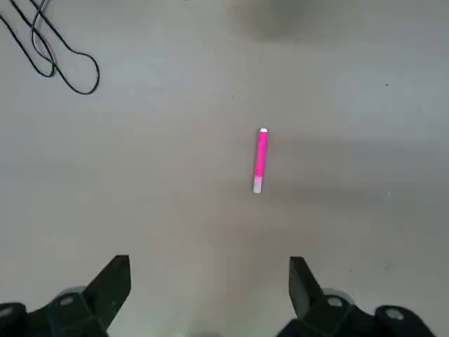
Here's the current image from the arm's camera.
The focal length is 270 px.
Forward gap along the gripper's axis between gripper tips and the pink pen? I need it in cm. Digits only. 40.1
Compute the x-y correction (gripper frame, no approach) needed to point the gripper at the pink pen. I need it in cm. 7.2 to the right and 2.5 up
